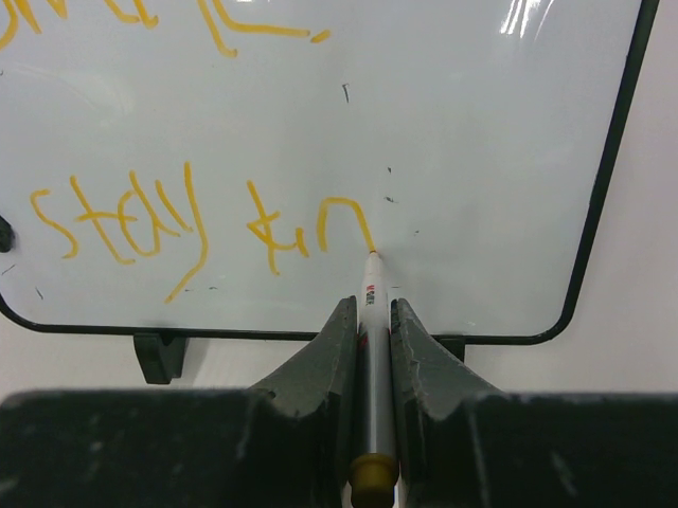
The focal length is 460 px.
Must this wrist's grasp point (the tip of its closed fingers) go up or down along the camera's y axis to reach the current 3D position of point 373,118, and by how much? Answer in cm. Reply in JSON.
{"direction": "up", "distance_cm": 7.5}

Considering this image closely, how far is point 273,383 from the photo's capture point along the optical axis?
0.08m

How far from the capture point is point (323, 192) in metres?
0.21

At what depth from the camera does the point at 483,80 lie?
0.18 m

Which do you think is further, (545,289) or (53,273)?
(53,273)

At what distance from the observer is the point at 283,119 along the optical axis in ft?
0.66

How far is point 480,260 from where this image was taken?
226 millimetres

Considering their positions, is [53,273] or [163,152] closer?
[163,152]

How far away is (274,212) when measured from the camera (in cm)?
22.4

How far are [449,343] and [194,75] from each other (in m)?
0.18

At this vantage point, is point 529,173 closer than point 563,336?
Yes

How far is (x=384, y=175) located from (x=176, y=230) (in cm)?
10.8

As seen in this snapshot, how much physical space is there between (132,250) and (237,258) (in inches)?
2.15

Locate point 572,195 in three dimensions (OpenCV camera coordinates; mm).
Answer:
(108, -27, 203)

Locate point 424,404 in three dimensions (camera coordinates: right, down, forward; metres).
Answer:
(0.012, 0.022, 0.065)

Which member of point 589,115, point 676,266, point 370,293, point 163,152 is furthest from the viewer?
point 676,266

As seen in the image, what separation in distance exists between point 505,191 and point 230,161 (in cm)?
12.7

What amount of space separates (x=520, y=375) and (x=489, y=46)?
176mm

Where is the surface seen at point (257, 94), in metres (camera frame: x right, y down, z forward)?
(-0.033, -0.067, 0.196)

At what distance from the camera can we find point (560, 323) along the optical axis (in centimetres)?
24.1

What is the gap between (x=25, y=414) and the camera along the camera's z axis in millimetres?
36

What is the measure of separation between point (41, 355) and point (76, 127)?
143 mm

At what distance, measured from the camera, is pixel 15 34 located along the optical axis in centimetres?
19.5

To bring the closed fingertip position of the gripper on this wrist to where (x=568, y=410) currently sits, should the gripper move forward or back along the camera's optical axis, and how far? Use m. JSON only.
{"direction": "back", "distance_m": 0.117}

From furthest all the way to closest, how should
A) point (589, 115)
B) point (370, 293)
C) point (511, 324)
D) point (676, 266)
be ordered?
point (676, 266)
point (511, 324)
point (589, 115)
point (370, 293)

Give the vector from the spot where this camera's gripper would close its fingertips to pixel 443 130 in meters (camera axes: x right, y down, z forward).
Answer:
(0.033, -0.070, 0.045)

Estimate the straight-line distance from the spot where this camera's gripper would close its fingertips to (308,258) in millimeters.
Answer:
92
